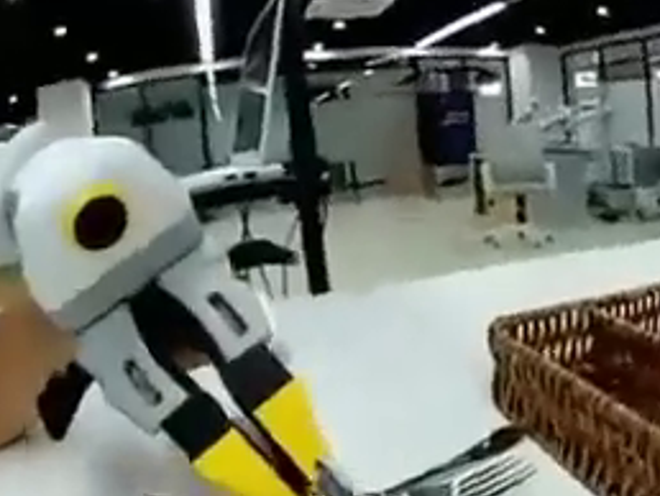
Camera-to-surface at (x=653, y=21) range?
(A) 2561 mm
(B) 14928 mm
(C) 8295 mm
(D) 4609 mm
=> (D) 4609 mm
So how far away from us is the surface at (x=44, y=433) in this picture?
(A) 158 mm
(B) 353 mm
(C) 105 mm
(D) 236 mm
=> (B) 353 mm
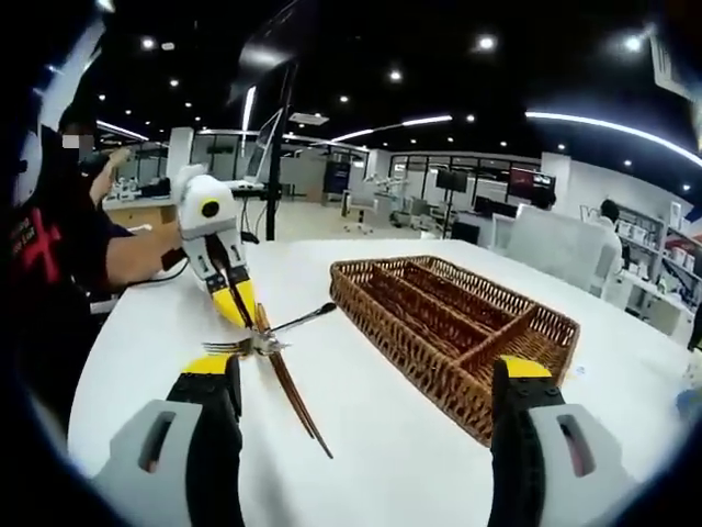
Camera-to-surface at (x=461, y=282) range?
(A) 430 mm
(B) 198 mm
=> (A) 430 mm
So how far away from us is the surface at (x=332, y=141) in this picture?
(A) 2130 mm
(B) 3362 mm
(C) 5307 mm
=> (C) 5307 mm
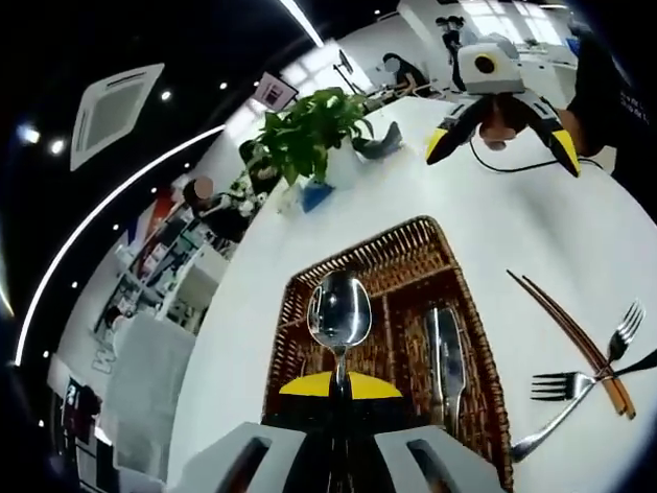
Camera-to-surface at (x=335, y=278) range?
(A) 270 mm
(B) 150 mm
=> (B) 150 mm
So how far away from us is the surface at (x=271, y=222) in this picture?
(A) 897 mm
(B) 593 mm
=> (A) 897 mm
